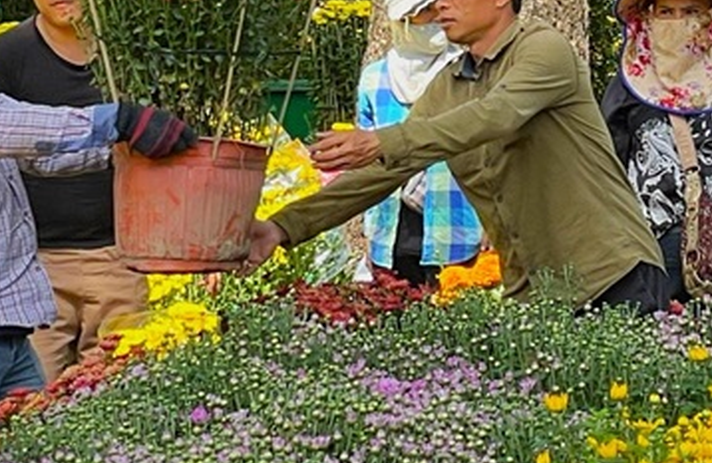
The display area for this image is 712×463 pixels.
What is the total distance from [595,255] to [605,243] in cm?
4

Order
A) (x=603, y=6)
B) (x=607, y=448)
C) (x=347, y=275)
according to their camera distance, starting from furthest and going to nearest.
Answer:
1. (x=603, y=6)
2. (x=347, y=275)
3. (x=607, y=448)

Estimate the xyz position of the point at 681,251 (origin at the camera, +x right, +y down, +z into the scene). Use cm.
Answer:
(91, 6, 660)

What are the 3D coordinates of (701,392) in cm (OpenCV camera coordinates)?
(78, 37, 539)

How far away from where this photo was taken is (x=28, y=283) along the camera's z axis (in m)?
5.62

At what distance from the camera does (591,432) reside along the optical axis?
4.53m

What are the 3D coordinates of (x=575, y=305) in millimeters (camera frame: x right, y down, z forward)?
(565, 189, 6073)

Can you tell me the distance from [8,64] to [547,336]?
2111mm

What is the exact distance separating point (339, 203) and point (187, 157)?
98cm

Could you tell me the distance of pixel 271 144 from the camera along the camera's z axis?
17.0 ft

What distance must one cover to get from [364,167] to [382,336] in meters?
0.45

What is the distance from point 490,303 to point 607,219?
0.37 m

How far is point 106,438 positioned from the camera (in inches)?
181

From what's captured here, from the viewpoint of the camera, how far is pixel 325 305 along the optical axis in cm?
641

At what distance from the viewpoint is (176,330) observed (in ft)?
21.2

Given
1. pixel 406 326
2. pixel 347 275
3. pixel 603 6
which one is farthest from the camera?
pixel 603 6

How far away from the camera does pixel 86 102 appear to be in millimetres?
6861

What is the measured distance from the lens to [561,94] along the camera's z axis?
19.3 feet

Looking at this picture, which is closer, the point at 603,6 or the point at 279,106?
the point at 279,106

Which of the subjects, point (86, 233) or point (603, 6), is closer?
point (86, 233)

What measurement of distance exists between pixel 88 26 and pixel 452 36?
1089mm

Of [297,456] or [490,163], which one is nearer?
[297,456]

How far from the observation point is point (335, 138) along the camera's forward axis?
17.0 ft
